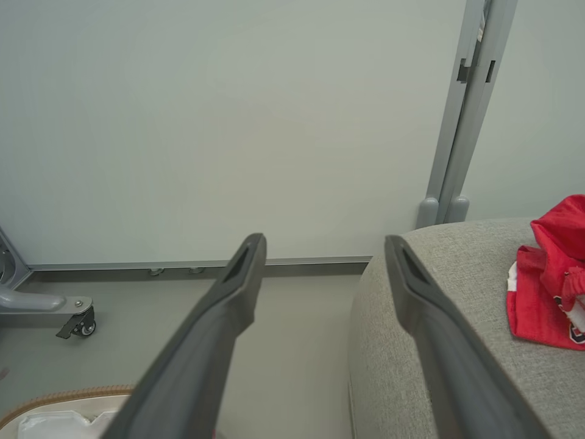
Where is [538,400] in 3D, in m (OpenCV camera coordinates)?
(0.157, 0.116, 0.174)

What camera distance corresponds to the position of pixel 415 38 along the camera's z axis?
0.45 m

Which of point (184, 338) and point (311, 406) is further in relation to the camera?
point (311, 406)

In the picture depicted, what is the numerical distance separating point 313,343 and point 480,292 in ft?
1.36

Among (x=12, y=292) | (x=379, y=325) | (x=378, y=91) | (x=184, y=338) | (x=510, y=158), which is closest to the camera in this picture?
(x=184, y=338)

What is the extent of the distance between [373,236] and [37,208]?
0.72 m

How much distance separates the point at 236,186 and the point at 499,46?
52.2 cm

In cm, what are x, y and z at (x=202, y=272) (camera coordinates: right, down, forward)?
(-23.4, 14.0, 79.9)

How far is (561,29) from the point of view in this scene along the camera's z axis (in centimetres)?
42.6

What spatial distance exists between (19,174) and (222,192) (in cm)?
39.7

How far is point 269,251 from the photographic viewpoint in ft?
2.29

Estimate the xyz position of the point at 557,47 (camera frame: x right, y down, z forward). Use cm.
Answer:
(43.5, -28.4, 44.0)

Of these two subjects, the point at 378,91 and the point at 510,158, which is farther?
the point at 510,158

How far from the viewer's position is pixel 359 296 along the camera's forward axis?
1.231 ft

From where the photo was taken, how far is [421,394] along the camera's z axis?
216 mm

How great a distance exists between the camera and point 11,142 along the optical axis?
0.57 metres

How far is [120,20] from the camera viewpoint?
0.45 m

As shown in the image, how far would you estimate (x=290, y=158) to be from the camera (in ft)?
1.86

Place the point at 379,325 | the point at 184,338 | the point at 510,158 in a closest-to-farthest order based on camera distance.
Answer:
the point at 184,338 → the point at 379,325 → the point at 510,158

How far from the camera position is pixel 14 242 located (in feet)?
2.31

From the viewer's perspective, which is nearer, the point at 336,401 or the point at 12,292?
the point at 336,401

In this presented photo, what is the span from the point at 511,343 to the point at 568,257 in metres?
0.08

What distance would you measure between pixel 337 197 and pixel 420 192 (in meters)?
0.17
